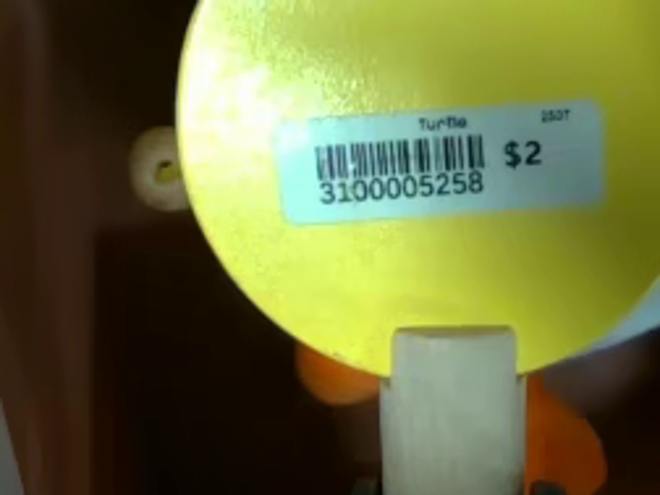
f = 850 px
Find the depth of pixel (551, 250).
3 inches
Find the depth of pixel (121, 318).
7 inches
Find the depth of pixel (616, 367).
8 inches
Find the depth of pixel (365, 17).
3 inches
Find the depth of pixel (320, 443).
8 inches
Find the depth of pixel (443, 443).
3 inches
